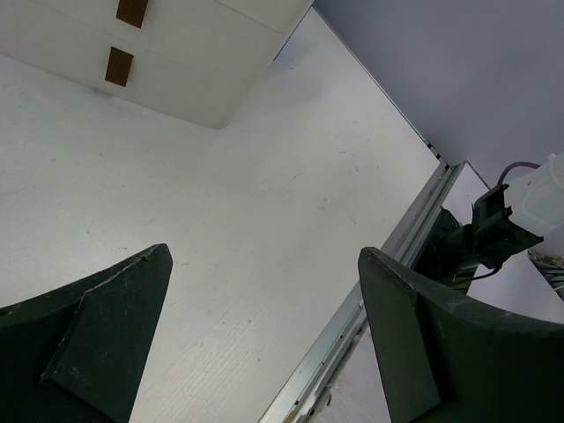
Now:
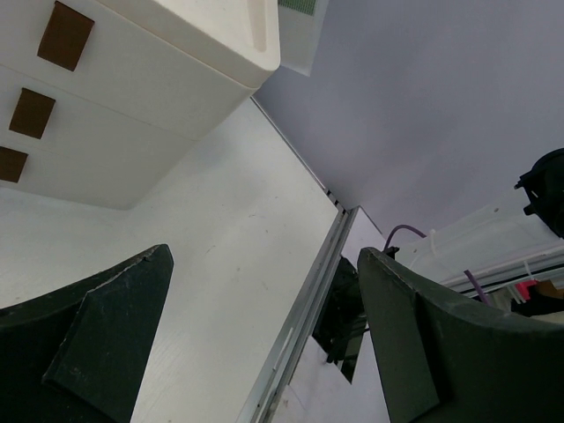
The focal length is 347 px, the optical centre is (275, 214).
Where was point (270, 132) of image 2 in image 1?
[364, 77]
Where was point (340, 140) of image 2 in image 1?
[444, 84]
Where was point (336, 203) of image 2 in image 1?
[438, 156]
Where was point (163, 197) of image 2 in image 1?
[252, 123]
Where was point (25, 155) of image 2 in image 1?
[131, 57]
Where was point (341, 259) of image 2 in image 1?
[441, 211]
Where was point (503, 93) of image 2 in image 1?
out of view
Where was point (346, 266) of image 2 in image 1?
[448, 218]
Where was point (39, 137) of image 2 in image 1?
[140, 26]
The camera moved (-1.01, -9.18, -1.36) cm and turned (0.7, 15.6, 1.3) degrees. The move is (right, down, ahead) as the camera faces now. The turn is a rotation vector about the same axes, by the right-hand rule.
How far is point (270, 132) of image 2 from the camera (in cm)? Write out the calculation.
In image 1: (364, 77)
Lens distortion: small
Without the rotation = (364, 77) rotated by (-0.7, -15.6, -1.3) degrees = (265, 85)
Parallax in y = 85 - 132 = -47 px
Pixels from centre = 85 - 214 = -129 px
Depth = (focal length × move down - pixels from centre × move ahead) / parallax = (347 × (-9.18) - (-129) × (-1.36)) / (-47) = (-3185.46 - 175.44) / (-47) = -3360.9 / (-47) = 71.5 cm
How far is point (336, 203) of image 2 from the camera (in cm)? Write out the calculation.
In image 1: (438, 156)
Lens distortion: small
Without the rotation = (438, 156) rotated by (-0.7, -15.6, -1.3) degrees = (332, 163)
Parallax in y = 163 - 203 = -40 px
Pixels from centre = 163 - 214 = -51 px
Depth = (focal length × move down - pixels from centre × move ahead) / parallax = (347 × (-9.18) - (-51) × (-1.36)) / (-40) = (-3185.46 - 69.36) / (-40) = -3254.82 / (-40) = 81.4 cm
